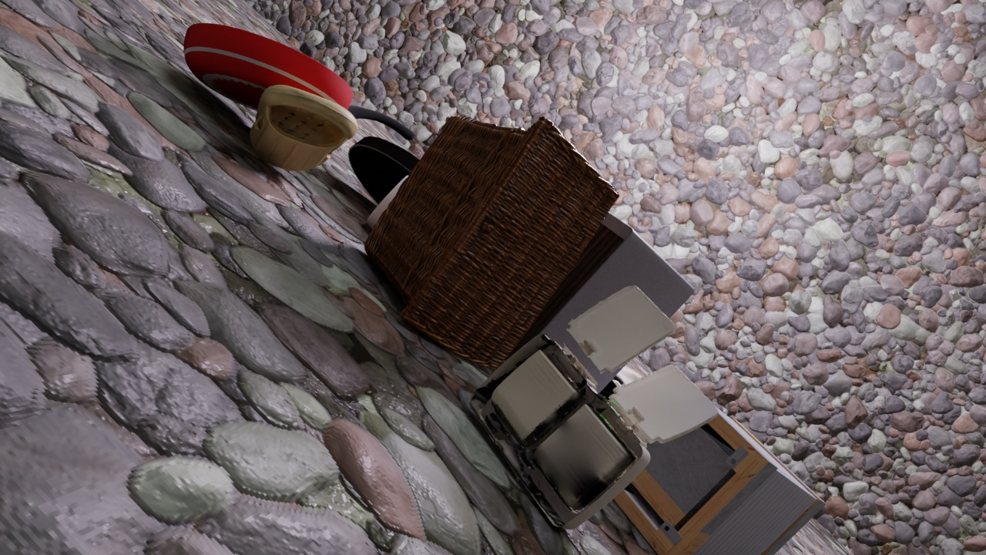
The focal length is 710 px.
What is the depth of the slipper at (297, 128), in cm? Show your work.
Edges: (259, 101), (356, 132)
Actual size across the line of sight ≈ 12.5 cm
Size in the image = √((356 - 259)² + (132 - 101)²) = 102 px
Depth = focal length · actual size / size in the image = 710 · 12.5 / 102 = 87.0 cm
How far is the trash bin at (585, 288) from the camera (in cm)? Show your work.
Edges: (610, 213), (519, 346)
Actual size across the line of sight ≈ 20.0 cm
Size in the image = √((610 - 519)² + (346 - 213)²) = 161 px
Depth = focal length · actual size / size in the image = 710 · 20.0 / 161 = 88.2 cm
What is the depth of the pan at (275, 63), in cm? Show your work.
Edges: (183, 45), (413, 132)
Actual size across the line of sight ≈ 33.1 cm
Size in the image = √((413 - 183)² + (132 - 45)²) = 246 px
Depth = focal length · actual size / size in the image = 710 · 33.1 / 246 = 95.5 cm
